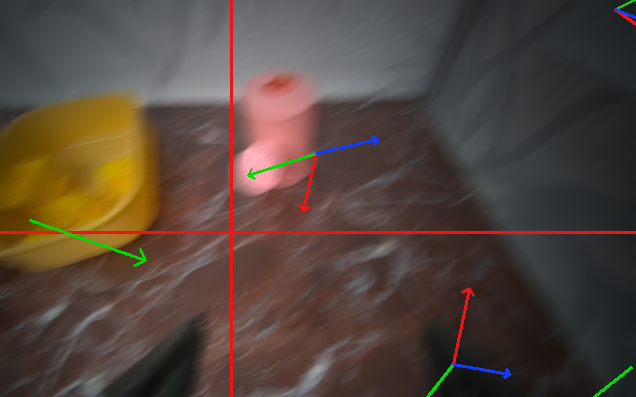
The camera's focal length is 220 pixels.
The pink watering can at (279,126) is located 217 millimetres from the end effector's fingertips.
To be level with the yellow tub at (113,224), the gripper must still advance 145 millimetres.
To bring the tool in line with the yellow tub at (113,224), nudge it left.
